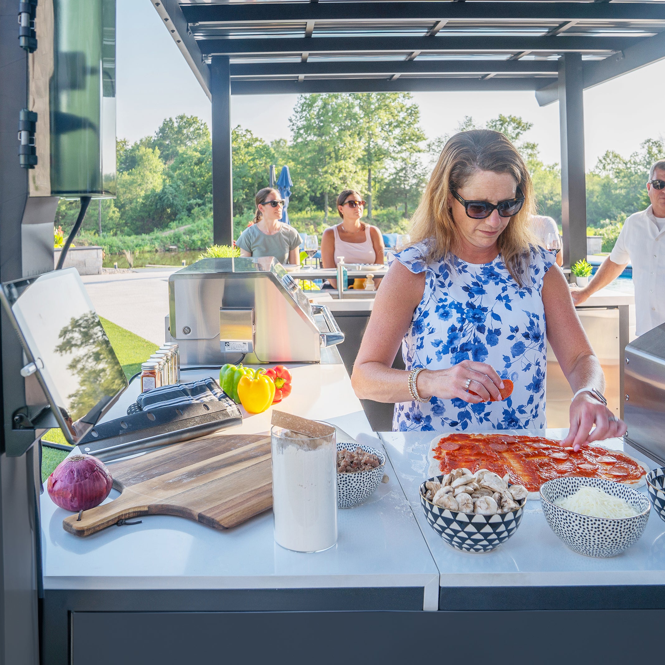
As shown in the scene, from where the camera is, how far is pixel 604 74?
7238 millimetres

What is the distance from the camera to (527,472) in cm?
137

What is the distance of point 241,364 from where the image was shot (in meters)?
2.70

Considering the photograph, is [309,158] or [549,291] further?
[309,158]

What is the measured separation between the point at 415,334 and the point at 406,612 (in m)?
1.13

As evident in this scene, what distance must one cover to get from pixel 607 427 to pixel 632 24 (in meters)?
6.06

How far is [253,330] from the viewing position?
2.67 metres

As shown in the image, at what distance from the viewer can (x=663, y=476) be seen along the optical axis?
3.79ft

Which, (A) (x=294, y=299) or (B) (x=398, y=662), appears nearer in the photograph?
(B) (x=398, y=662)

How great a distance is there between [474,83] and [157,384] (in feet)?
24.2

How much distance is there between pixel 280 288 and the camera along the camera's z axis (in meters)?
2.63

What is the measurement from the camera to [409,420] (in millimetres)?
2003

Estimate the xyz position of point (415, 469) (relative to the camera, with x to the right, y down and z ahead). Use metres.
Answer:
(0.19, 0.32, 1.47)

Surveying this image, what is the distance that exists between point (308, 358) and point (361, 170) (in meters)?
26.1

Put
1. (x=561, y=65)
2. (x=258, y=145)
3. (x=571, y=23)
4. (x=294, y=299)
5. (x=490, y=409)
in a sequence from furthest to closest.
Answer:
(x=258, y=145)
(x=561, y=65)
(x=571, y=23)
(x=294, y=299)
(x=490, y=409)

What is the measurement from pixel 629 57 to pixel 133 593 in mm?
7505

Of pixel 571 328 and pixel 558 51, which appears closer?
pixel 571 328

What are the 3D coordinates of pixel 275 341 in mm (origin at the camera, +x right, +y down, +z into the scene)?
(-237, 37, 2707)

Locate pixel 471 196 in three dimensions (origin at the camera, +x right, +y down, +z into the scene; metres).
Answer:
(0.41, -0.39, 1.87)

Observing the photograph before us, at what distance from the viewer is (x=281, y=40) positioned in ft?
21.2

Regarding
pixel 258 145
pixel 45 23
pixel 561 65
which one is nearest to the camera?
pixel 45 23

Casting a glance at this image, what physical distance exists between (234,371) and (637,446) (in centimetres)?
123

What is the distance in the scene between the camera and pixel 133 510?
121 cm
